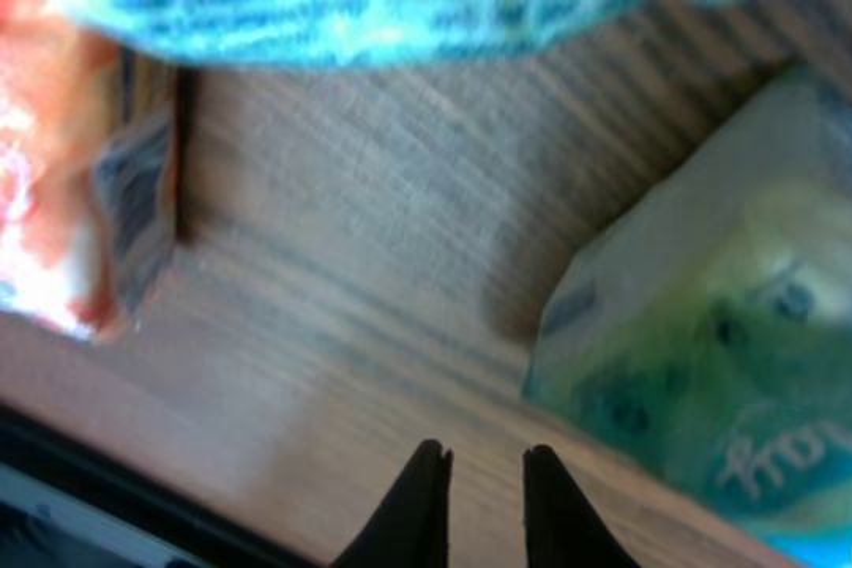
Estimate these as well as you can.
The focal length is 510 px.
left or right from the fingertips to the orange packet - left
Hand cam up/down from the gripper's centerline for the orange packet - up
